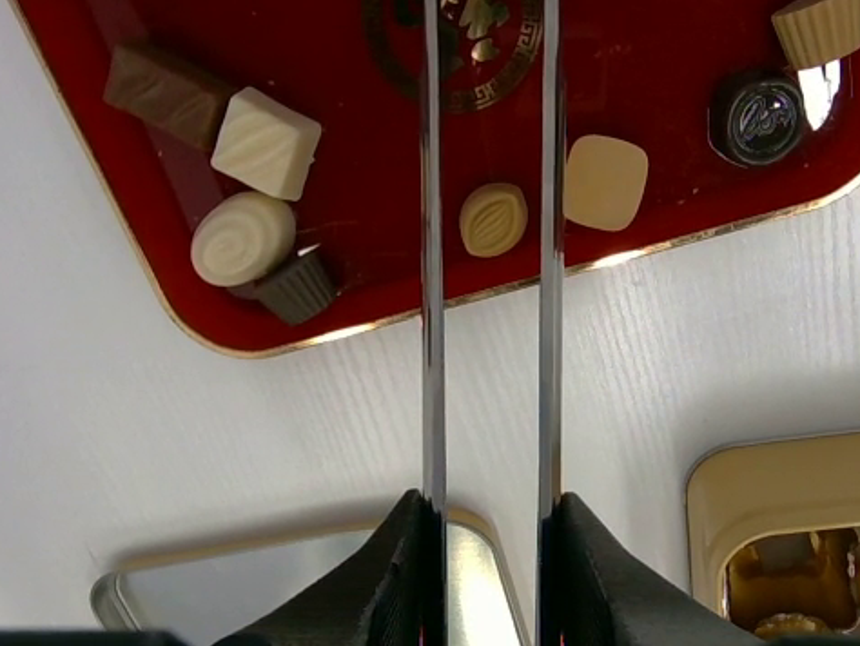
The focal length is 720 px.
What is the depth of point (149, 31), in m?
0.218
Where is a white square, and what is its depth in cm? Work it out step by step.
Position in the image: (265, 144)
Opposite edges: (248, 183), (284, 108)
Size in pixels = √((284 − 248)² + (183 − 108)²) = 83 px
Actual size ≈ 2.5 cm
Distance from the camera = focal length × actual size ÷ size in pixels = 720 × 2.5 ÷ 83 = 21.7 cm
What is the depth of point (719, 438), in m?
0.271
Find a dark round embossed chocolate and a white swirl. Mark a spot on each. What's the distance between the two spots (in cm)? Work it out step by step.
Dark round embossed chocolate: at (757, 107), depth ≈ 20.5 cm
White swirl: at (245, 234), depth ≈ 23.1 cm
Gap across the image ≈ 16.0 cm
Depth gap = 23.1 − 20.5 = 2.6 cm
Straight-line distance = √(gap across the image² + depth gap²) = √(16.0² + 2.6²) = 16.2 cm
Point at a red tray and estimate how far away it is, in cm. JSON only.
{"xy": [648, 49], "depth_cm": 21.2}
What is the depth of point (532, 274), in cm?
22.8
